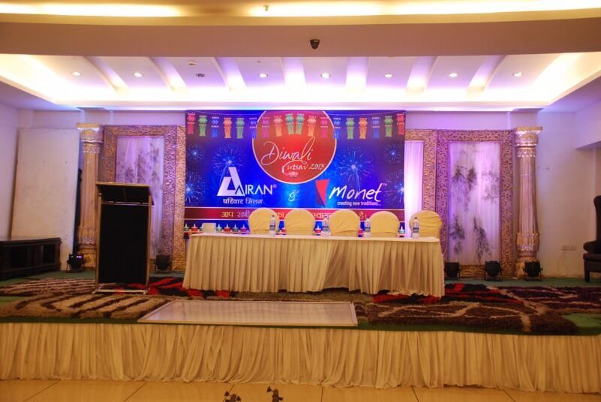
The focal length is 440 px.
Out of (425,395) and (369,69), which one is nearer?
(425,395)

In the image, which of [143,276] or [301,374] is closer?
[301,374]

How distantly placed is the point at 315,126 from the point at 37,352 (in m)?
5.82

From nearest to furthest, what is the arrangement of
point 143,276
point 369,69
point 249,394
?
point 249,394 < point 143,276 < point 369,69

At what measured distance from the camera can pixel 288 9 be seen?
4.69 meters

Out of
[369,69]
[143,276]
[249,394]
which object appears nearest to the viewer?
[249,394]

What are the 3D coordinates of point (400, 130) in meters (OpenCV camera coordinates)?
(1.82, -1.29, 7.98)

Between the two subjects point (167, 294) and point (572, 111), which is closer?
point (167, 294)

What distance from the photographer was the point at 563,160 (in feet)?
26.5

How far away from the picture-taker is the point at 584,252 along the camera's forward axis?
26.2 ft

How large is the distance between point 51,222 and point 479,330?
7755mm

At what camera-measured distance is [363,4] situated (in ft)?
15.2

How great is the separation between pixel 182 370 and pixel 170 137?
5.74 meters

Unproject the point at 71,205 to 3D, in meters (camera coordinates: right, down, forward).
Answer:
(-4.29, 0.08, 8.20)

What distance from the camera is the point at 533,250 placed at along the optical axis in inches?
300

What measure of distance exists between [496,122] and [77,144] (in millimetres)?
7896

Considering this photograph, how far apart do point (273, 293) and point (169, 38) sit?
3192 mm

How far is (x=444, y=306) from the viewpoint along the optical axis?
410 cm

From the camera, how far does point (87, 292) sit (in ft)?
15.7

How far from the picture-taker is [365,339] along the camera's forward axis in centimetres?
336

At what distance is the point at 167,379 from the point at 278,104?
5.66m

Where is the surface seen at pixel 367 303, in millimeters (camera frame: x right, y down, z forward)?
(656, 1004, 4266)

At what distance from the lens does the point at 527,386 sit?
3.28 meters
